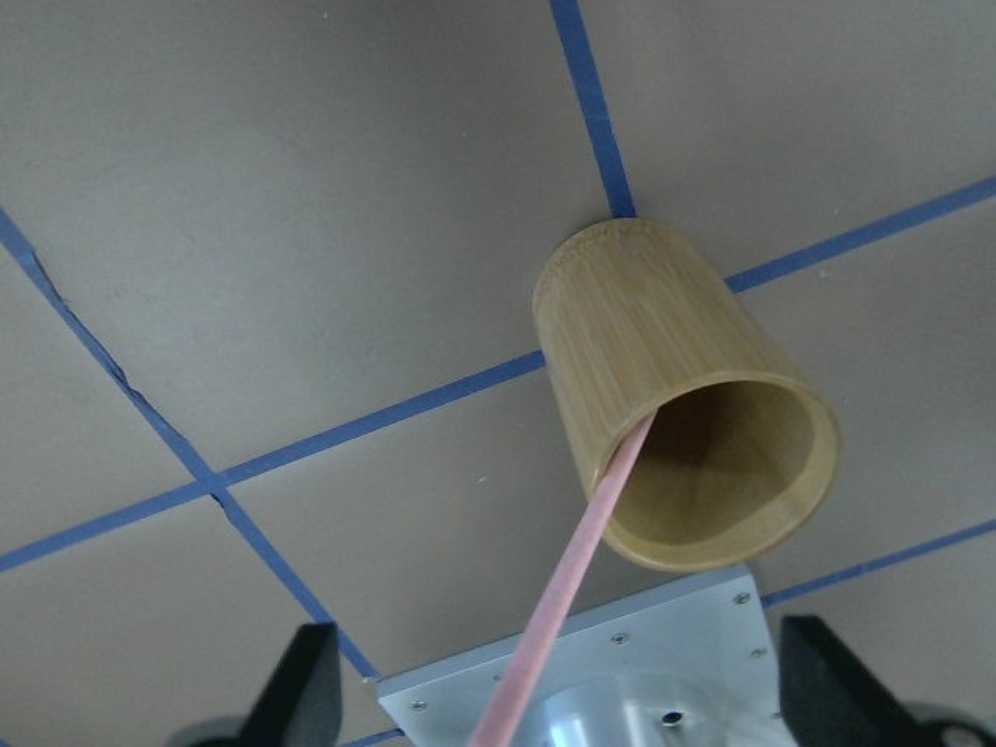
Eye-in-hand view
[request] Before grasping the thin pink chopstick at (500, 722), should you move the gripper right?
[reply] no
